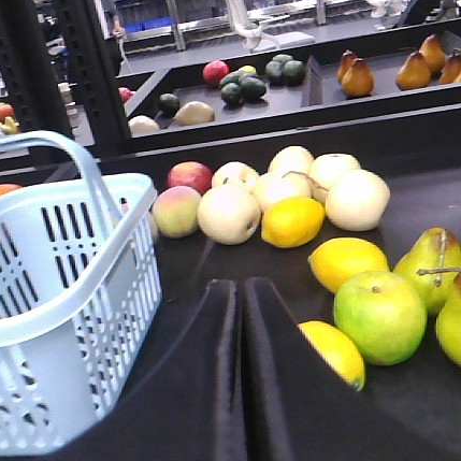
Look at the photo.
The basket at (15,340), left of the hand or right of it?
The lateral correction needed for the basket at (15,340) is to the left.

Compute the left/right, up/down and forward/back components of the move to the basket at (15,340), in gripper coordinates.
Measured from the fingertips in gripper coordinates, the basket at (15,340) lies 14.9 cm left, 15.9 cm down and 20.6 cm forward.

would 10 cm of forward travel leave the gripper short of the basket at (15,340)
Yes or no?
yes

